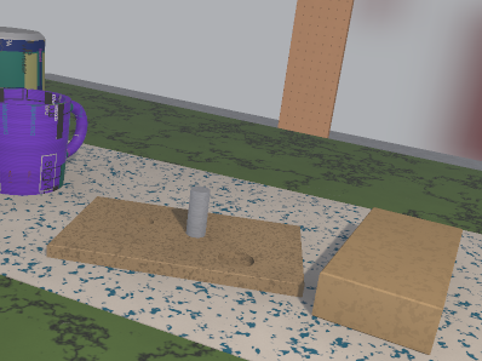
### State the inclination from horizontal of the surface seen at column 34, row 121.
About 88 degrees

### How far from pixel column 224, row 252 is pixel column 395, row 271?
About 0.10 m

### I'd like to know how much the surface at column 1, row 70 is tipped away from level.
About 90 degrees

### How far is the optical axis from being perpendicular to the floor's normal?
About 17 degrees

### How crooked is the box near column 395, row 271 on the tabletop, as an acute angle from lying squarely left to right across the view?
About 66 degrees

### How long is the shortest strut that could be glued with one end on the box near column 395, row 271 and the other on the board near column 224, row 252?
About 0.01 m

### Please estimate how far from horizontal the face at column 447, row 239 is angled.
About 0 degrees

